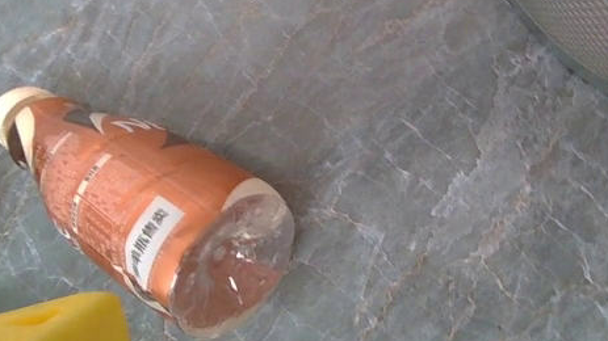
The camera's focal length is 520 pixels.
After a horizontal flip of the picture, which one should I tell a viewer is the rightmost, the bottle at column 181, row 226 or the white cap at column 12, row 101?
the white cap
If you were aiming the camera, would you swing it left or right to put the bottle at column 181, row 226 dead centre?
left
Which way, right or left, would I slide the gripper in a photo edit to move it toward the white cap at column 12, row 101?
left
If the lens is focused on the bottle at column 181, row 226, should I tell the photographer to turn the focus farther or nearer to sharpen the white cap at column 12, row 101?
farther
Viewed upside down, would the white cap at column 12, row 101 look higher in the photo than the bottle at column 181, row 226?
no
